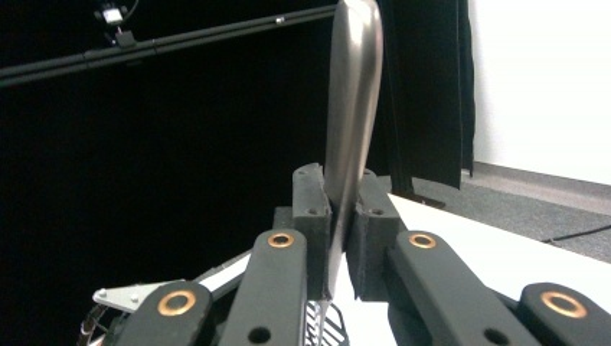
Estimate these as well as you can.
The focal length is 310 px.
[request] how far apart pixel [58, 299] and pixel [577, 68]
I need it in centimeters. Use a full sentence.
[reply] A straight line from pixel [58, 299] to pixel [577, 68] would be 217.5cm long.
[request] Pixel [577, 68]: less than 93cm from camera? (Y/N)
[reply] N.
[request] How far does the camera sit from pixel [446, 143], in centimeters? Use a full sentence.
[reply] Pixel [446, 143] appears at a camera distance of 143.7cm.
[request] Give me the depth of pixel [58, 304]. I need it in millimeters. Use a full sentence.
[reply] The z-distance from the camera to pixel [58, 304] is 995mm.
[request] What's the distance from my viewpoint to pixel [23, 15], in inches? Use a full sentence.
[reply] Pixel [23, 15] sits 33.1in from the camera.
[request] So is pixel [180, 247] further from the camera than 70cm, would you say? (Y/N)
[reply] Y.
